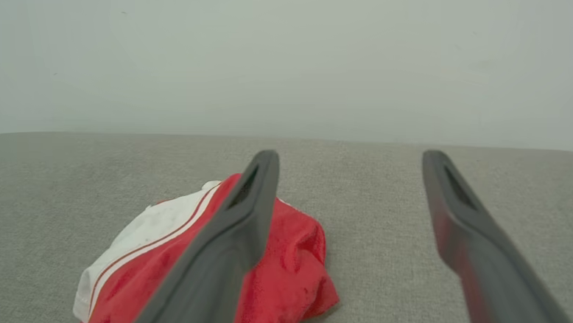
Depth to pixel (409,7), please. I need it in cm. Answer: 55.1 cm
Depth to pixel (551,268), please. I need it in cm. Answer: 28.2 cm
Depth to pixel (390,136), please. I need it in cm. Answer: 68.0 cm
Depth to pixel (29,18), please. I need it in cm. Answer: 75.3 cm
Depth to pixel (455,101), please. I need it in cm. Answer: 60.9 cm
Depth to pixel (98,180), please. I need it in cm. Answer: 48.3 cm
